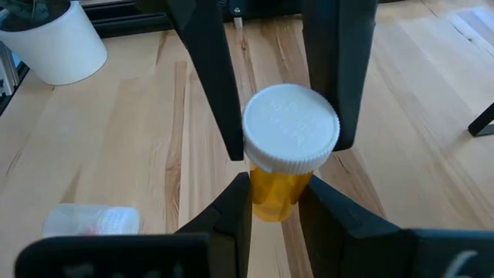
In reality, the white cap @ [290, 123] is 3 cm wide.
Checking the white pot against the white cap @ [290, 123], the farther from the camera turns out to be the white pot.
